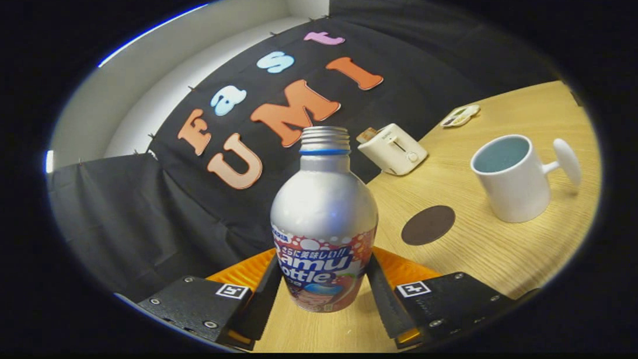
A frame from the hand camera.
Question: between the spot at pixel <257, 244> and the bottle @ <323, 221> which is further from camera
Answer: spot at pixel <257, 244>

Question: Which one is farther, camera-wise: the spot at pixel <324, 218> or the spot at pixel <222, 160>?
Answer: spot at pixel <222, 160>

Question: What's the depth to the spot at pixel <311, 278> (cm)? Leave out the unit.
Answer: 10.1

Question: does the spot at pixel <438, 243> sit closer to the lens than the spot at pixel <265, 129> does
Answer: Yes.

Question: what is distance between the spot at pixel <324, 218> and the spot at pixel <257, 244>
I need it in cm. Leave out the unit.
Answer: 106.0

